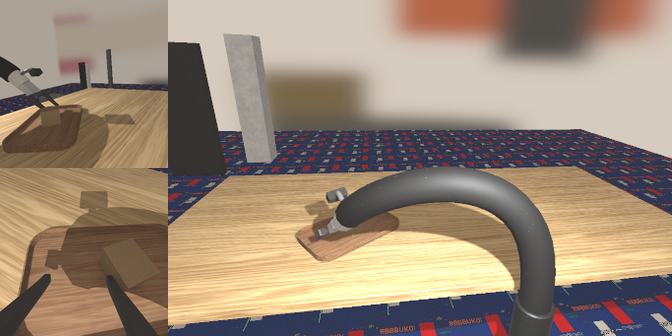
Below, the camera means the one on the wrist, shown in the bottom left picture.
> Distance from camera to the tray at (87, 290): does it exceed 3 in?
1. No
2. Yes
2
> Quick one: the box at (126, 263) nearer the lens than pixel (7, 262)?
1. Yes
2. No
1
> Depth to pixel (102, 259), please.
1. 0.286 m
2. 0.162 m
2
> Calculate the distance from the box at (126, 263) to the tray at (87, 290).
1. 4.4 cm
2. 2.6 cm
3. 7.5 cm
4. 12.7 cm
3
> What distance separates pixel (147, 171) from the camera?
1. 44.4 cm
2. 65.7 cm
1
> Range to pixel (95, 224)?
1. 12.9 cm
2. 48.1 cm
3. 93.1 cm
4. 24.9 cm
4
